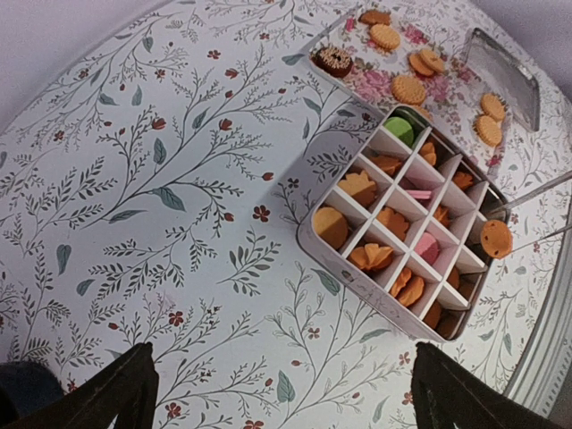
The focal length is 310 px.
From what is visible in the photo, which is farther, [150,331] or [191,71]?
[191,71]

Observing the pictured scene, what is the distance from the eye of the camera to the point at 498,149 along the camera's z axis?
0.362 meters

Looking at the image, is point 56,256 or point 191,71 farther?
point 191,71

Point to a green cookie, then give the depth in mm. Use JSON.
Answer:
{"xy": [399, 131], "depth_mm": 309}

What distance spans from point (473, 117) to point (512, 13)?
1.388 ft

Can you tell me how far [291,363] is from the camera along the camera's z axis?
0.257 metres

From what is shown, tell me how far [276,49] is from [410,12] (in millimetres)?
290

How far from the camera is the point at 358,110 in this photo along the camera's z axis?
1.132 ft

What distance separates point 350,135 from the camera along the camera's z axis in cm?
33.2

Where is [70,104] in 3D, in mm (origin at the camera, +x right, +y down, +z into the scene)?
(-260, -130, 294)

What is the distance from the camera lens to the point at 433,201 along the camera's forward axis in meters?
0.270

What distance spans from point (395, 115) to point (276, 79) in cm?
14.5

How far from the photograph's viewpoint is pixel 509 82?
431 millimetres

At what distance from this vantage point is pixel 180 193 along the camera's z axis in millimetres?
286

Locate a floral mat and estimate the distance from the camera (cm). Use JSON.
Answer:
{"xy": [371, 85], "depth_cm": 35.7}

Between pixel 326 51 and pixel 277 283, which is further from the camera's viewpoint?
pixel 326 51

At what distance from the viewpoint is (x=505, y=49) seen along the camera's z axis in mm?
453

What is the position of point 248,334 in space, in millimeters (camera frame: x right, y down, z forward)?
(-32, 112, 259)

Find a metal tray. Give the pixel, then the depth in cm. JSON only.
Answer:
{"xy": [505, 75], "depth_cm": 43.4}

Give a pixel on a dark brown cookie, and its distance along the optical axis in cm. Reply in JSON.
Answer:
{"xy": [332, 60], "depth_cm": 33.8}

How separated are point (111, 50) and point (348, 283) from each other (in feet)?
1.332
